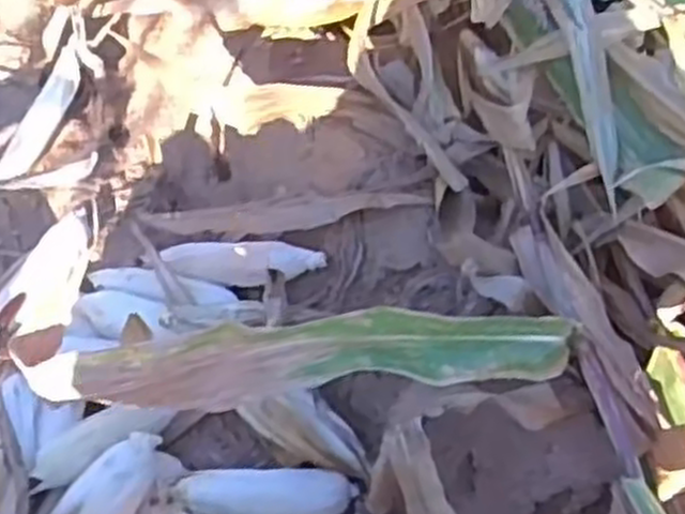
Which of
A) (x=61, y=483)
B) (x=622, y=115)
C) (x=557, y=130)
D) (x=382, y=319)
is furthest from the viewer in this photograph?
(x=557, y=130)

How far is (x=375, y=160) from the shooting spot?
1.177 meters

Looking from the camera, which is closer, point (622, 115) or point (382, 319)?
point (382, 319)

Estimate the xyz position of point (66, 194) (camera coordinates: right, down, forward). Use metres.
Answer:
(-0.403, -0.092, 1.283)

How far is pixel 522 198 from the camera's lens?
41.23 inches

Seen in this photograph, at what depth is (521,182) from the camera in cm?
104.5

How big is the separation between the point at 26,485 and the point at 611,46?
848 millimetres

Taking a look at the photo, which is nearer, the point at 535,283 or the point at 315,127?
the point at 535,283

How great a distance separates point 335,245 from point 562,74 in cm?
36.3

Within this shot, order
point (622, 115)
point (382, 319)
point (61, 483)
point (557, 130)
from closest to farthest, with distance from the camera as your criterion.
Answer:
point (382, 319)
point (61, 483)
point (622, 115)
point (557, 130)

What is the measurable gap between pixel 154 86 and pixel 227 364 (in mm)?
660

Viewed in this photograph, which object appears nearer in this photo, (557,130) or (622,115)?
(622,115)

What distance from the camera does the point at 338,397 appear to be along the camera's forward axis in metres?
1.071

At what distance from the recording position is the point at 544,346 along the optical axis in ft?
2.892

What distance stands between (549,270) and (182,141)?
2.015 feet

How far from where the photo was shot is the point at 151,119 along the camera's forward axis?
133.1cm

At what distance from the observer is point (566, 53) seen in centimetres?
106.0

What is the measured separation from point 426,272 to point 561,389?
223 millimetres

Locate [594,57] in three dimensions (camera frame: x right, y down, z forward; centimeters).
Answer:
(31.5, -24.9, 105.3)

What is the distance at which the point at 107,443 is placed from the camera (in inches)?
37.35

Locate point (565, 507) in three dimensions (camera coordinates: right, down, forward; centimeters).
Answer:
(23.4, 26.2, 88.9)

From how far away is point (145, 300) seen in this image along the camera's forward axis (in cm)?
109.8

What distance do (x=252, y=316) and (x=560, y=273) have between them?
0.388 meters
